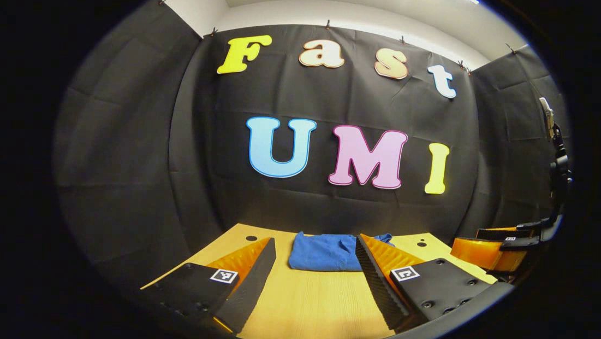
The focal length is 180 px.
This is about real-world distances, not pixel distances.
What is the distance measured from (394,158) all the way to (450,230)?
2.269ft

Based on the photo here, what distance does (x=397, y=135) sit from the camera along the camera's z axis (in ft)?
2.382

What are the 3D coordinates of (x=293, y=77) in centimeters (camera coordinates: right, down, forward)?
(-3.9, -51.2, 75.0)

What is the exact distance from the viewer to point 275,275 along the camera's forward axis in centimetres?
44.4

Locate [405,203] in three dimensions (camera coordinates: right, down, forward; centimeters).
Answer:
(52.0, 19.6, 74.2)

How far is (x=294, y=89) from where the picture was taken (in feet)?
2.484

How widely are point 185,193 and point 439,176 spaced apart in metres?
1.345

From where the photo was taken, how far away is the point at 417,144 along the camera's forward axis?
70.6cm

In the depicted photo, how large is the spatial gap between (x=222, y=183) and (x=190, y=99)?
1.856 ft

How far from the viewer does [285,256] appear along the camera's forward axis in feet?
1.867

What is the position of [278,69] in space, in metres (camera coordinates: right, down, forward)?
(-0.123, -0.578, 0.752)

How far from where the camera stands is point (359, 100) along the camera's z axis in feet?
2.402

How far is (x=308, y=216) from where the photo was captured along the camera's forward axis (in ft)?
2.690

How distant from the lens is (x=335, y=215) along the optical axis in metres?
0.805

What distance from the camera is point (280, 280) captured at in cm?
41.8

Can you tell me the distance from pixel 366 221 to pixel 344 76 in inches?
32.57

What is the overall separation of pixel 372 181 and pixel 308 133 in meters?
0.392

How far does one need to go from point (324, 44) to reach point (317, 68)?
7.91 inches
